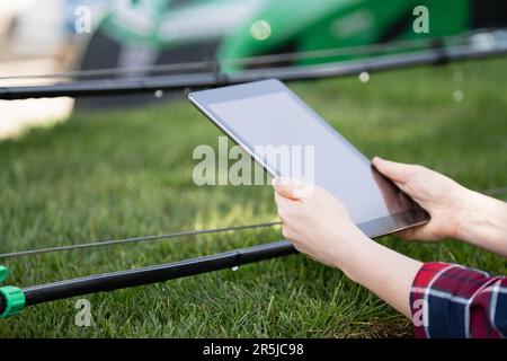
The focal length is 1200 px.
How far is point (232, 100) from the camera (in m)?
1.218
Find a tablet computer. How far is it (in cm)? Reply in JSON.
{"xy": [305, 138], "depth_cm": 123.9}
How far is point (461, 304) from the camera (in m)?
1.037
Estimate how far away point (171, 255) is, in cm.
139.3
